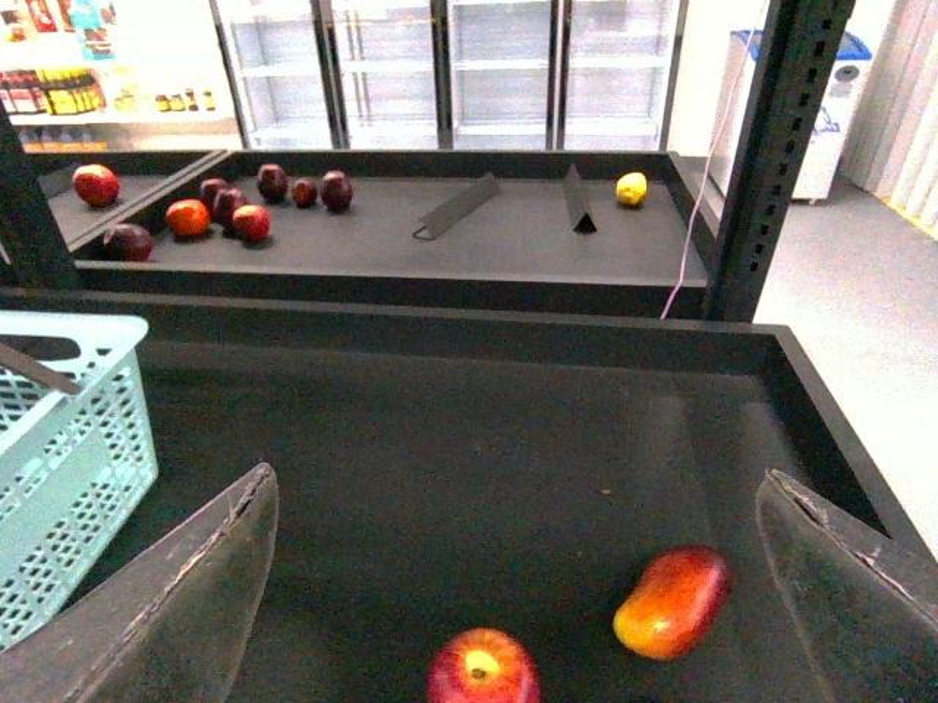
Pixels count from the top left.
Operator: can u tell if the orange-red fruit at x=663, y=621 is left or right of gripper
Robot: Right.
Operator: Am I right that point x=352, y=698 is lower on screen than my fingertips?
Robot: Yes.
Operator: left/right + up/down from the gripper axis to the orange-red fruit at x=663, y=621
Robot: Right 0.140 m; down 0.330 m.
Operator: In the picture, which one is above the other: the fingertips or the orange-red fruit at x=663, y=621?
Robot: The fingertips.
